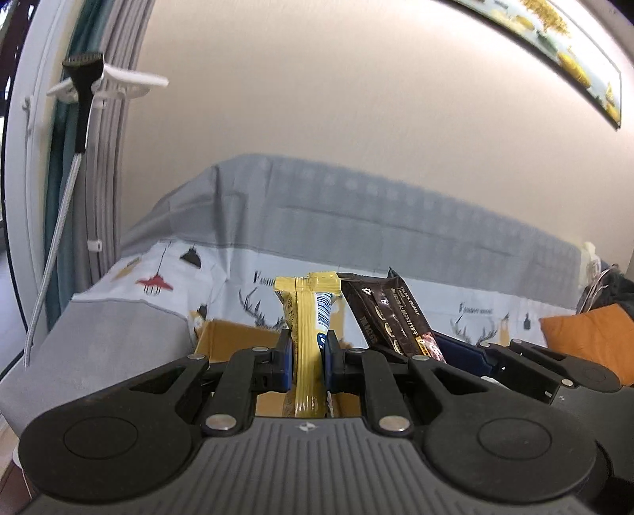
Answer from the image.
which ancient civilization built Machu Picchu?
the Inca

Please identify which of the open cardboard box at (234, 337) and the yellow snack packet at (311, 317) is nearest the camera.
The yellow snack packet

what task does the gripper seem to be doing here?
handling packaged snacks

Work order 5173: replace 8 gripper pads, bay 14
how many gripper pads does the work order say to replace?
The work order says to replace 8 gripper pads.

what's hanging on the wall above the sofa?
a framed picture

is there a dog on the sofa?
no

